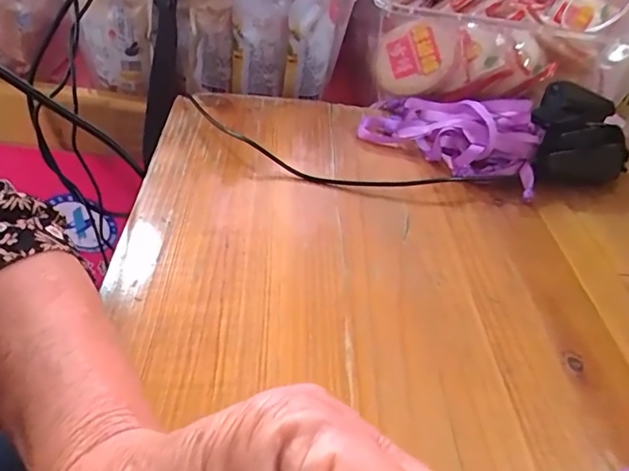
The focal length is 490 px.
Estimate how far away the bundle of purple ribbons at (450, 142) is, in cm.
42.8
